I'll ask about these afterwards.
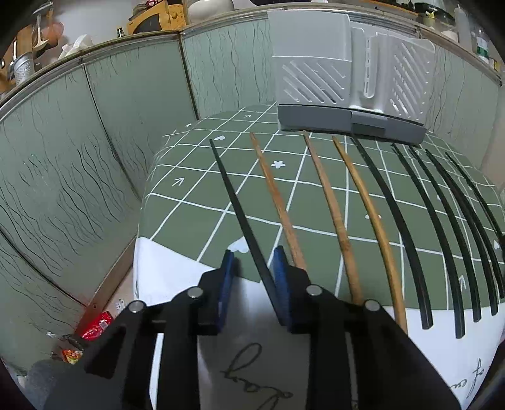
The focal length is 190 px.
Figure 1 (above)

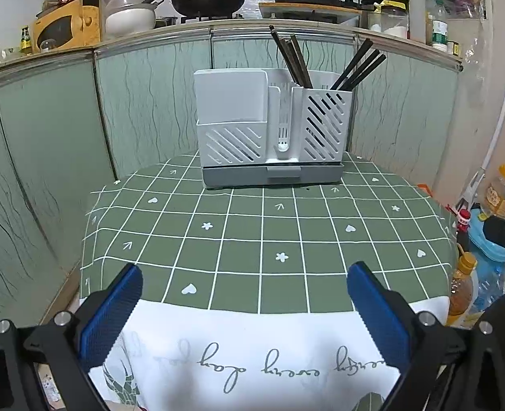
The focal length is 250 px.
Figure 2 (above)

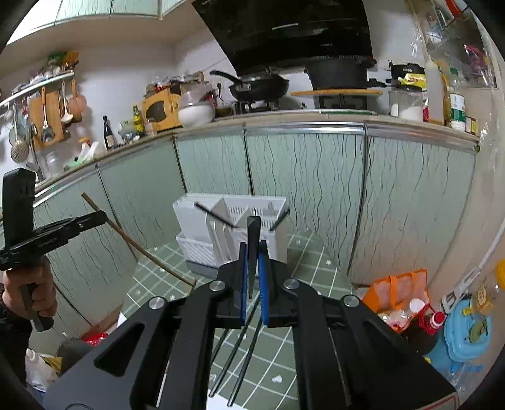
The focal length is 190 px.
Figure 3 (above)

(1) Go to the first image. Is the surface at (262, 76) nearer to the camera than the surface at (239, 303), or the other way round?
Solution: The surface at (239, 303)
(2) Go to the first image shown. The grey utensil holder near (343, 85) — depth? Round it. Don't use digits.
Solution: Twenty centimetres
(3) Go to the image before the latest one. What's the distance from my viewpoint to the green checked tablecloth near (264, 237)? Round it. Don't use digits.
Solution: Thirty-one centimetres
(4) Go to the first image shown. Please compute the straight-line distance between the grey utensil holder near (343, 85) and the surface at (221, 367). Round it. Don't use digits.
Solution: Thirty-one centimetres
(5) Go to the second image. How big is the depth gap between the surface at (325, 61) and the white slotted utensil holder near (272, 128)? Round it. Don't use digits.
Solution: Twenty-eight centimetres
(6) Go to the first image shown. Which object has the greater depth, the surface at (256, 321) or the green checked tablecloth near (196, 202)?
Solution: The green checked tablecloth near (196, 202)
